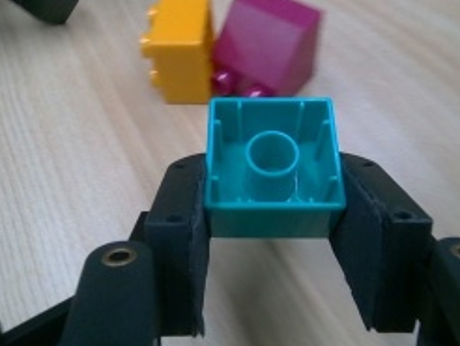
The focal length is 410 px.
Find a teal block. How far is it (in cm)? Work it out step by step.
Position in the image: (273, 187)
Opposite edges: (274, 98), (274, 236)
Size in the image = 236 - 98 = 138 px
Actual size ≈ 3.1 cm
Depth = focal length * actual size / size in the image = 410 * 3.1 / 138 = 9.2 cm
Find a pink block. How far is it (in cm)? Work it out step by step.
Position in the image: (266, 43)
Opposite edges: (219, 35), (315, 49)
Size in the image = sqrt((315 - 219)^2 + (49 - 35)^2) = 97 px
Actual size ≈ 3.6 cm
Depth = focal length * actual size / size in the image = 410 * 3.6 / 97 = 15.2 cm
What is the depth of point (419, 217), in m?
0.067
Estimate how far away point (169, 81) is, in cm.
15.3
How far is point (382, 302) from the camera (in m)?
0.072
